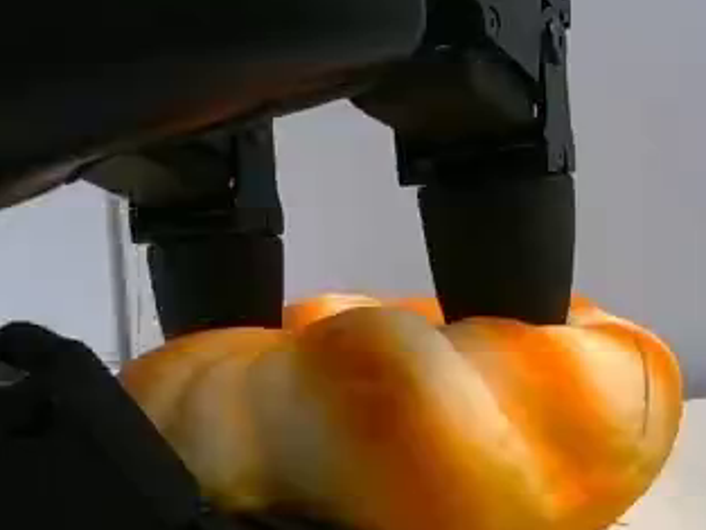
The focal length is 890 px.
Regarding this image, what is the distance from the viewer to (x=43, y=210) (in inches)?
17.57

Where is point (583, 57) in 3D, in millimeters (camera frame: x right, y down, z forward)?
(102, -93, 390)

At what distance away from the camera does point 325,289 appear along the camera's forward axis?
43.4 centimetres

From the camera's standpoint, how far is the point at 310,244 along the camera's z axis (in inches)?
16.86

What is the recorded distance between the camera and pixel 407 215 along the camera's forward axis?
41.9 centimetres

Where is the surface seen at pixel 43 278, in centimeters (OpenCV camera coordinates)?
(-15.2, 0.7, 45.6)

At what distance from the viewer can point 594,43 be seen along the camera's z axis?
388 mm

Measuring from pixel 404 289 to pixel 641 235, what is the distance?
0.116 metres

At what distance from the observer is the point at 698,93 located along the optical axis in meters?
0.390

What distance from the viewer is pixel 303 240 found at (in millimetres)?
428

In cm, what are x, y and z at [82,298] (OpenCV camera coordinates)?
(-13.4, 1.7, 45.6)

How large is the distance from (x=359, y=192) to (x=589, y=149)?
10.8 centimetres

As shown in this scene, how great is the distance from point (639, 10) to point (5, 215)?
314mm

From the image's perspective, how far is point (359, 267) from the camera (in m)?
0.429

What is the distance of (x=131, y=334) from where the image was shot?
0.458 meters

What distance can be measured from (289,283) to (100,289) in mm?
96
